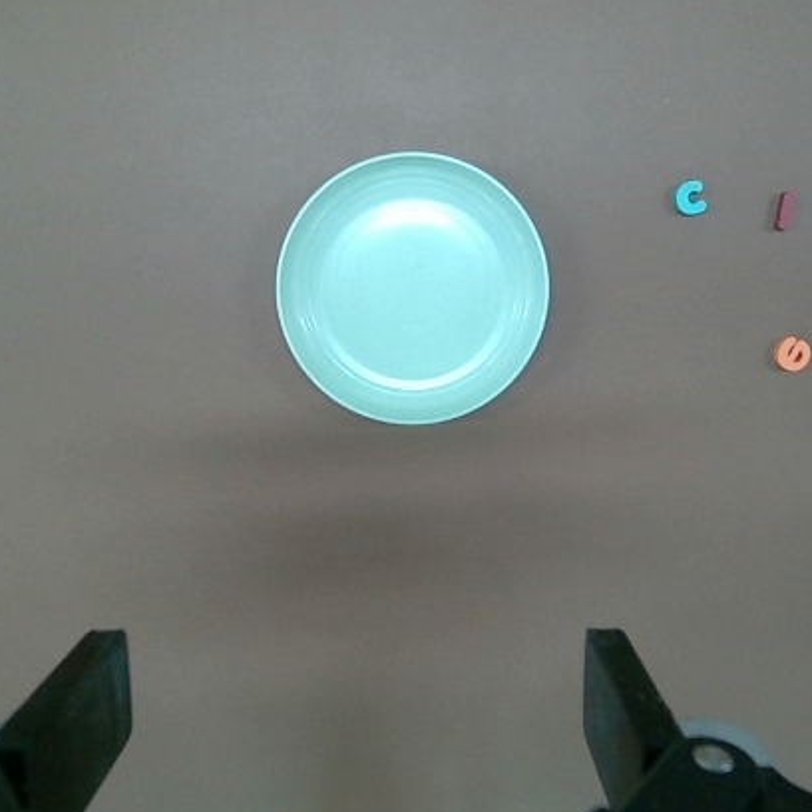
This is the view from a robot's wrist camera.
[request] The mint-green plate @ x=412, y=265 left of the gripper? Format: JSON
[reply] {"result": false}
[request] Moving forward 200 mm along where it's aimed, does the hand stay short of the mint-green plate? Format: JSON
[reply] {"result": true}
